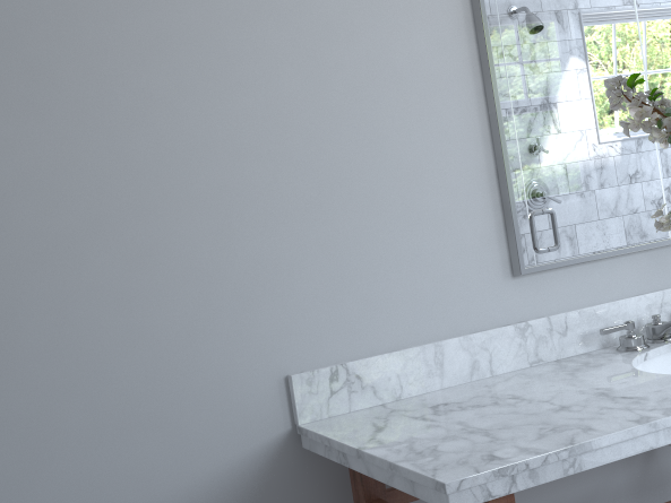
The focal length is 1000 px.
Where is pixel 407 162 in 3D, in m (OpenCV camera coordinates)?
(0.17, -0.21, 2.33)

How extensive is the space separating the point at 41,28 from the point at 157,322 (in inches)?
25.2

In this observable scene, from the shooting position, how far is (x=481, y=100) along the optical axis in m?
2.41

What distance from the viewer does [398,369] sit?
2.29 metres

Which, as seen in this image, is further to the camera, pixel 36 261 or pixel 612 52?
pixel 612 52

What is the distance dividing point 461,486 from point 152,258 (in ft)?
2.67

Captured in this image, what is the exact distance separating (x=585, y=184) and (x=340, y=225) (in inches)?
26.4

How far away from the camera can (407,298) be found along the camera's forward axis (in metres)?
2.32

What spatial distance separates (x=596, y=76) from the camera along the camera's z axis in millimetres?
2523

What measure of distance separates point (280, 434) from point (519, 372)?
0.60m

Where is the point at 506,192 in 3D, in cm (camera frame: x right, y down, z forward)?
(41, -14, 241)

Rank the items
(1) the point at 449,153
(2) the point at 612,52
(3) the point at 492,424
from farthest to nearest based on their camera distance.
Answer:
(2) the point at 612,52 → (1) the point at 449,153 → (3) the point at 492,424

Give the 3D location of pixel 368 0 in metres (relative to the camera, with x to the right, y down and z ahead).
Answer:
(0.08, -0.58, 2.29)

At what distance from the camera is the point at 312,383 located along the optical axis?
220 cm

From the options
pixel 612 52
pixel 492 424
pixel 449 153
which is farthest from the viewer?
pixel 612 52

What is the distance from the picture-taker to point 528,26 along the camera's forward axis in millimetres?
2440

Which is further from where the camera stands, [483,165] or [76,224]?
[483,165]

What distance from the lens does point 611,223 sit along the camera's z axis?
254 cm

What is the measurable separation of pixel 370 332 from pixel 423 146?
1.49 ft

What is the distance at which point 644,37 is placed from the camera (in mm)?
2589

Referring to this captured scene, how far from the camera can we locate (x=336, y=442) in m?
2.01

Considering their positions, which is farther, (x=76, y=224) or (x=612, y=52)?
(x=612, y=52)

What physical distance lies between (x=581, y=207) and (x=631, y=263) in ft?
0.75
